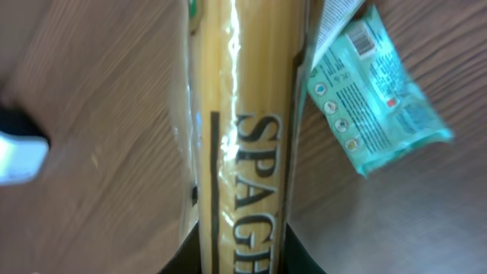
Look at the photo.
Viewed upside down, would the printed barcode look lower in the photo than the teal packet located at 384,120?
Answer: Yes
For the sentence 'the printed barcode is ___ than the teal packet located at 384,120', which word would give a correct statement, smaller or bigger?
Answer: Smaller
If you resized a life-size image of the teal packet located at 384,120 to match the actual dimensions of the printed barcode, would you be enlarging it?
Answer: No
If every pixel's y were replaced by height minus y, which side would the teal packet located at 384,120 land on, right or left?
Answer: Right
